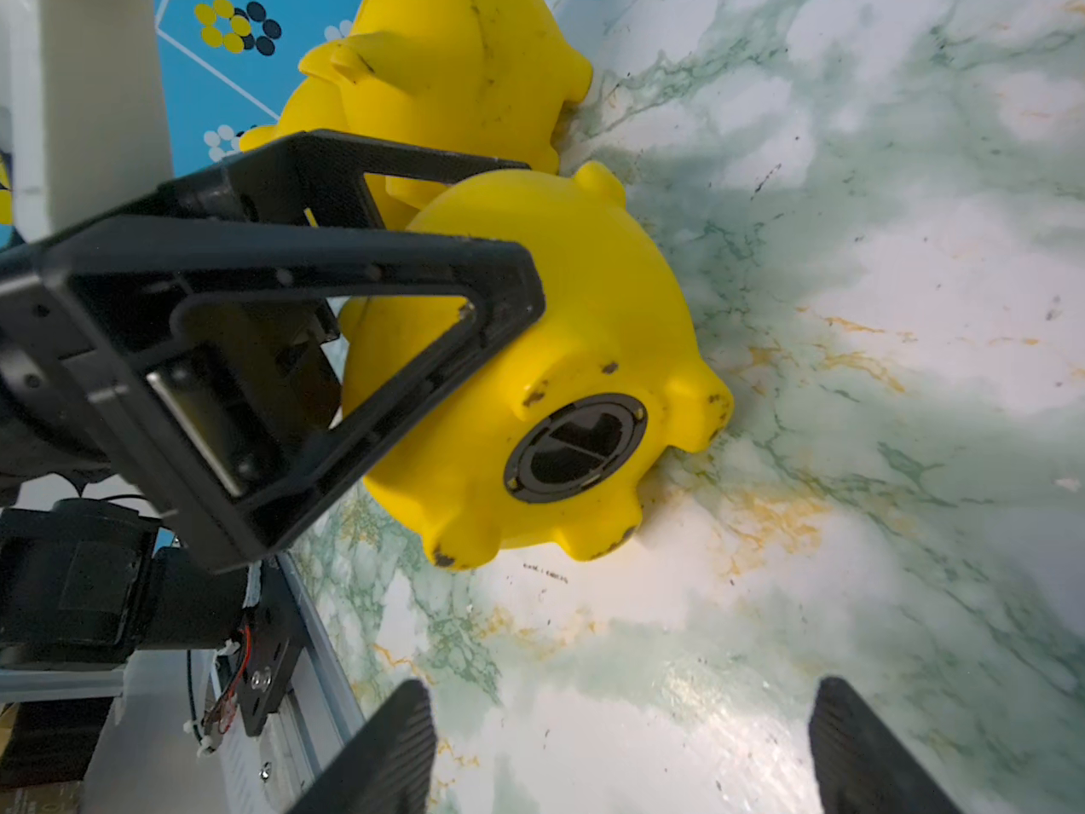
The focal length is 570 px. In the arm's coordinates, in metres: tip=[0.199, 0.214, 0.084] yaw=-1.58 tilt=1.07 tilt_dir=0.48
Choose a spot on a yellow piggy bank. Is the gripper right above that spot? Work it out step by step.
Yellow piggy bank: at (458, 71)
Spot straight below the gripper: (803, 696)
Gap right in the picture ≈ -0.096 m
Gap up in the picture ≈ 0.226 m
Picture right, in the arm's axes = (cos(yaw), sin(yaw)) = (cos(-1.58), sin(-1.58)) = (-0.009, -1.000)
Picture up, in the arm's axes = (-sin(yaw), cos(yaw)) = (1.000, -0.009)
Move = gap right × picture right + gap up × picture up = -0.096 × (-0.009, -1.000) + 0.226 × (1.000, -0.009) = (0.227, 0.094) m
New position = tip + move = (0.199, 0.214) + (0.227, 0.094) = (0.426, 0.308) m
Length of the move = √(0.227² + 0.094²) = 0.246 m
Lined up (within 0.02 m)? 0.246 ≥ 0.02, so no
